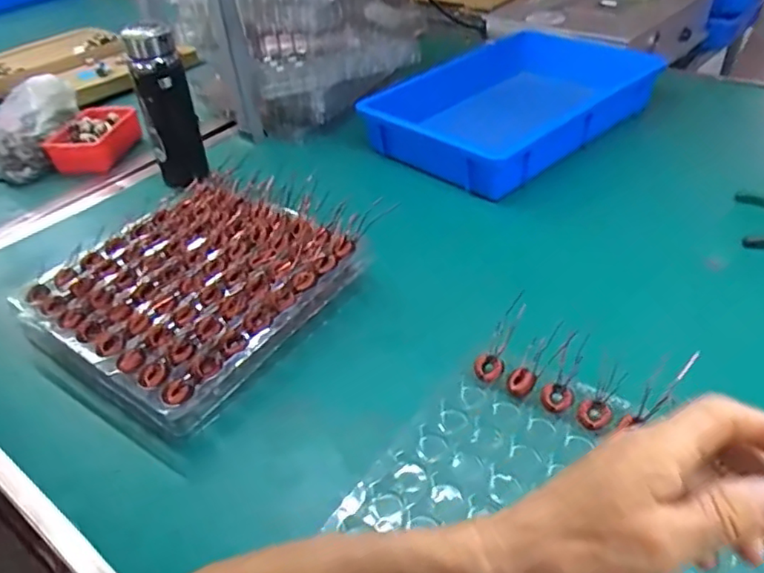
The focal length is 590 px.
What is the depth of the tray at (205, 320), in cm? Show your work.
Edges: (101, 397), (307, 202)
Physical size ≈ 31.3 cm
Apparent size = √((307 − 101)² + (397 − 202)²) = 284 px
Depth = focal length × physical size ÷ apparent size = 590 × 31.3 ÷ 284 = 65.0 cm
